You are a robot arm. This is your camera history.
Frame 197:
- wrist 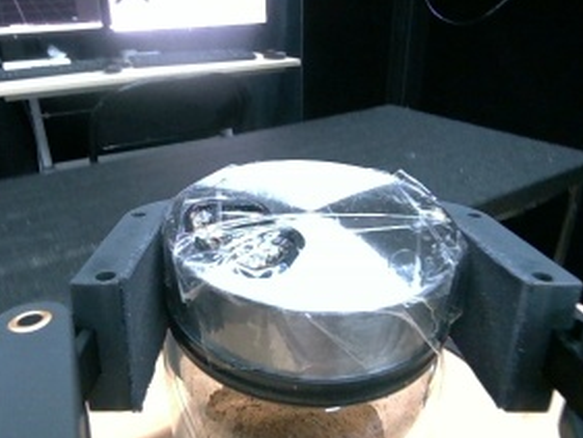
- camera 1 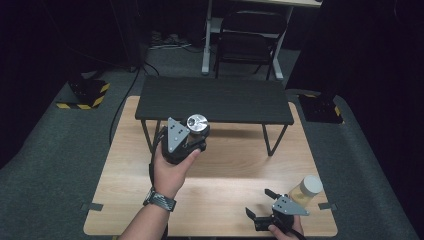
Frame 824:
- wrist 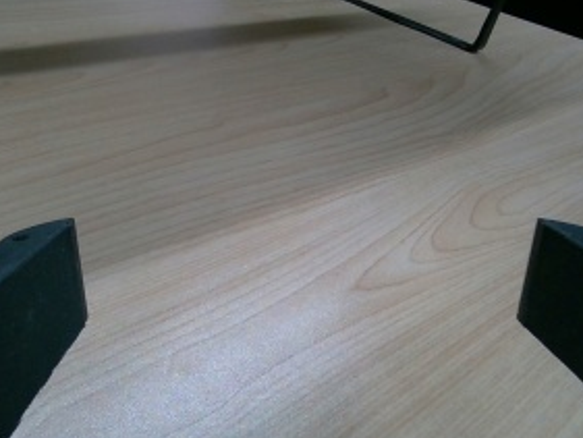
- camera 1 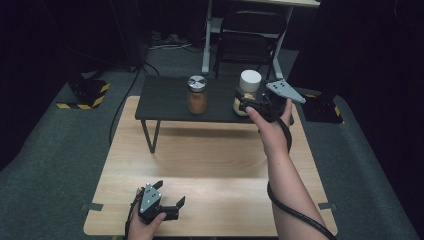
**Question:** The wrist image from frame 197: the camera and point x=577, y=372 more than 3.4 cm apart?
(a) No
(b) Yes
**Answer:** (b) Yes

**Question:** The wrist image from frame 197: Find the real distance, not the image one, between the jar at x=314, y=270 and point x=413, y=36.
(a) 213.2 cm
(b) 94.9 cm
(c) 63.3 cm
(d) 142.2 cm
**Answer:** (d) 142.2 cm

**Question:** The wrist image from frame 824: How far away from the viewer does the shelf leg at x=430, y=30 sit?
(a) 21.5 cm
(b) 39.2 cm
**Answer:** (b) 39.2 cm

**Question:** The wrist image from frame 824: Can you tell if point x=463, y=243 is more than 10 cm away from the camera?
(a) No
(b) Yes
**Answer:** (b) Yes

